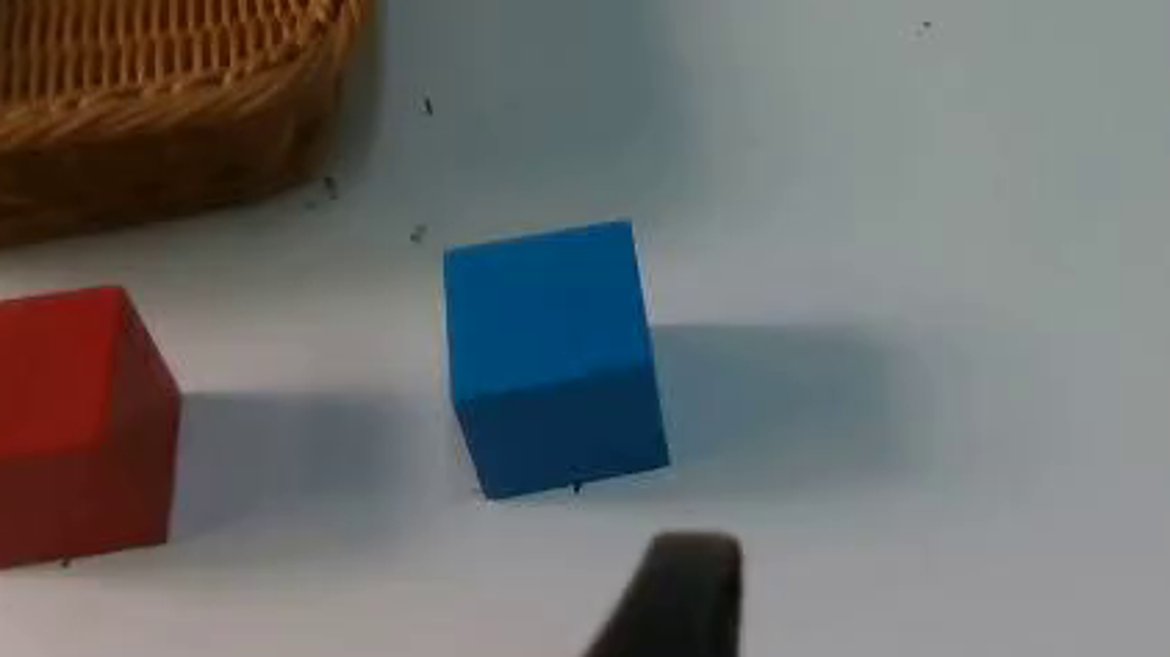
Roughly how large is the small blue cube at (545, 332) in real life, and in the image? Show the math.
Actual size ≈ 6.9 cm
Opposite edges: (530, 233), (571, 488)
Size in the image = √((571 - 530)² + (488 - 233)²) = 258 px
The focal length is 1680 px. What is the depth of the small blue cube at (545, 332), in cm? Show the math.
Depth = focal length × actual size / size in the image = 1680 × 6.9 / 258 = 44.9 cm
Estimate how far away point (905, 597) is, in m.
0.429
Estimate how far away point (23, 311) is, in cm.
43.5
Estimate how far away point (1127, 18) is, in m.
0.564
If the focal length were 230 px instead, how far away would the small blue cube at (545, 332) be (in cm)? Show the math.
Depth = focal length × actual size / size in the image = 230 × 6.9 / 258 = 6.2 cm
